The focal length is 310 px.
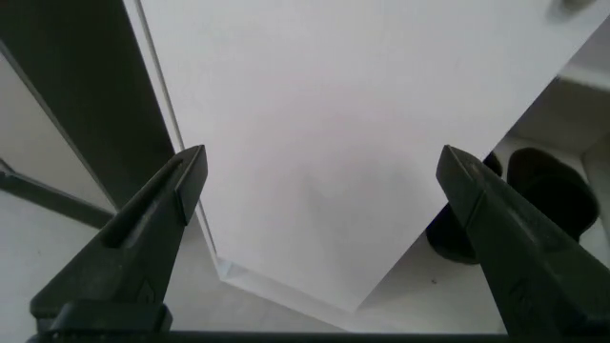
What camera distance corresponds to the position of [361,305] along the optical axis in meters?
0.458

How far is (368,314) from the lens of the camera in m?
0.448

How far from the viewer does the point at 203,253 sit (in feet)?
2.114

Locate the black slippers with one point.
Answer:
[548,195]
